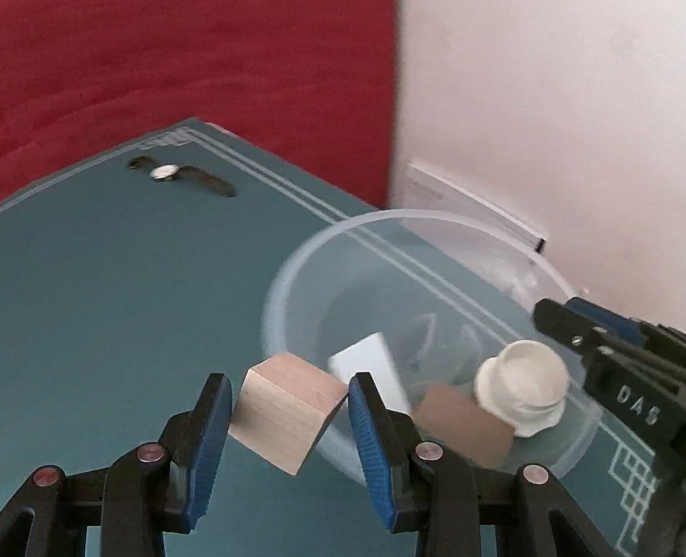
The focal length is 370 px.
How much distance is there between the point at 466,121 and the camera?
0.746 meters

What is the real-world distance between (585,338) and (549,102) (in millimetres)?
640

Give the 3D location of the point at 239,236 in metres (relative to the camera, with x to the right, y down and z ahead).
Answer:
(-0.083, -0.035, 0.287)

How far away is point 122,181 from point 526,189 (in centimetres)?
73.6

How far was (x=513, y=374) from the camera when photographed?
7.12 inches

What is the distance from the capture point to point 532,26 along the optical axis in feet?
1.645

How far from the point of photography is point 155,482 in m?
0.059

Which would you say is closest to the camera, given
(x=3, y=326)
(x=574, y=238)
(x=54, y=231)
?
(x=3, y=326)

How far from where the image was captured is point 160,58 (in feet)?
1.384

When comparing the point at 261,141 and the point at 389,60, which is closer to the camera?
the point at 261,141

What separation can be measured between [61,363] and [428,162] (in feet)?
2.937

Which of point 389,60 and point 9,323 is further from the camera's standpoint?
point 389,60

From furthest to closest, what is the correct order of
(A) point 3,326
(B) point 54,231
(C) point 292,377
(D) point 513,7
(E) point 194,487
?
(D) point 513,7 → (B) point 54,231 → (A) point 3,326 → (C) point 292,377 → (E) point 194,487

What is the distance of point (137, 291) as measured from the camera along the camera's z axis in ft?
0.767

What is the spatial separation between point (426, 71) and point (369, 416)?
0.879m

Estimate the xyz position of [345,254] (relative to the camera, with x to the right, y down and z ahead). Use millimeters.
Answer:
(2, -15, 239)

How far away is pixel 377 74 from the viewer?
69.4 cm

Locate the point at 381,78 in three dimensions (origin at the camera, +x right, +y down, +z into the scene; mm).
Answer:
(95, -428, 705)

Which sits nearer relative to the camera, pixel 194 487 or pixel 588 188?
pixel 194 487

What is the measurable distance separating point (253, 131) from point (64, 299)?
0.467m

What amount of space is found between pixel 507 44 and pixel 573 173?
0.924 ft

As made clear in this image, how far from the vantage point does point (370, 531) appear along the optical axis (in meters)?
0.135

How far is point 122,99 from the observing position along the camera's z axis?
1.373 ft
